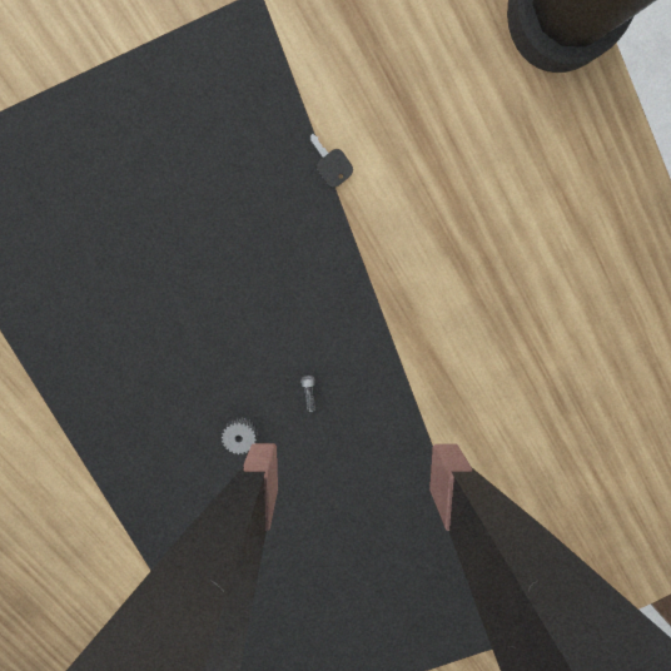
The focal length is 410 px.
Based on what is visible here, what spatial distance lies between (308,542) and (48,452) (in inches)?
10.63

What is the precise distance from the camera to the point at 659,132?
1.19 metres

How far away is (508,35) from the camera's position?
0.32m

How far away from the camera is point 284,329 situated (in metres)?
0.37

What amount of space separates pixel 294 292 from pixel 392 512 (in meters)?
0.24

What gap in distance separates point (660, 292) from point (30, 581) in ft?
2.23

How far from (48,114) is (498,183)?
1.202ft

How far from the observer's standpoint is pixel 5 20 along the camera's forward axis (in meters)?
0.30

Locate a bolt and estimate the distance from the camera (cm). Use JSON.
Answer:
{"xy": [308, 388], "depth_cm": 36.9}

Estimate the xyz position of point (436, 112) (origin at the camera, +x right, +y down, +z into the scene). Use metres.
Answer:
(0.080, -0.179, 0.330)

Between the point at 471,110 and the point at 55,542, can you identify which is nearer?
the point at 471,110

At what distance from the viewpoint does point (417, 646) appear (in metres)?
0.46

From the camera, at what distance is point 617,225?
0.36 metres

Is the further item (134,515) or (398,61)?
(134,515)

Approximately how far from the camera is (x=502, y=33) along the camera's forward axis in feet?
1.05

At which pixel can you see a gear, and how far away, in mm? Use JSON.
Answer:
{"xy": [239, 435], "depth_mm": 373}

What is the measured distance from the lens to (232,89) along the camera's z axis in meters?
0.32

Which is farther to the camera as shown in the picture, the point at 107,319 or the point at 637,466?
the point at 637,466

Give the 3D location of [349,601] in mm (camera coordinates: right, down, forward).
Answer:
(15, 289, 438)

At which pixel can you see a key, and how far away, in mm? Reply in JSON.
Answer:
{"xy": [332, 164], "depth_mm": 332}
